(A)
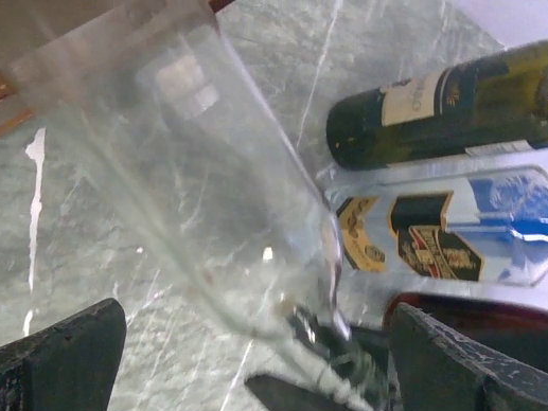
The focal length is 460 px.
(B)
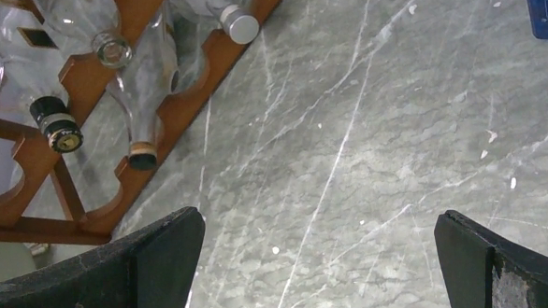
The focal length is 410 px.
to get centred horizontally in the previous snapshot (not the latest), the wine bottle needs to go left.
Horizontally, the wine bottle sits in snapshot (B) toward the left.
